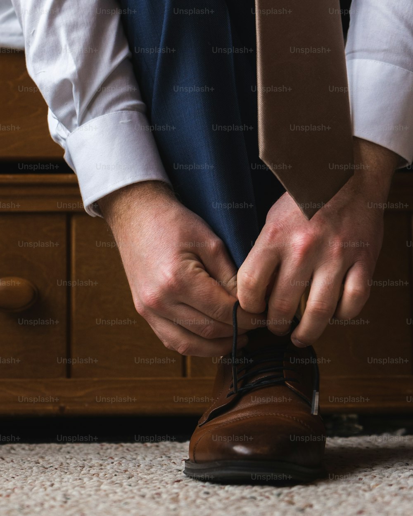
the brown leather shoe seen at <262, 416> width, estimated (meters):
0.091
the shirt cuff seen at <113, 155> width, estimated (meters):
0.073
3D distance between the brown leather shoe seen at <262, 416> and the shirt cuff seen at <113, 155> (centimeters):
24.9
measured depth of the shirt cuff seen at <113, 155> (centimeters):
68.0
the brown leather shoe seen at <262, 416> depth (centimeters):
60.7
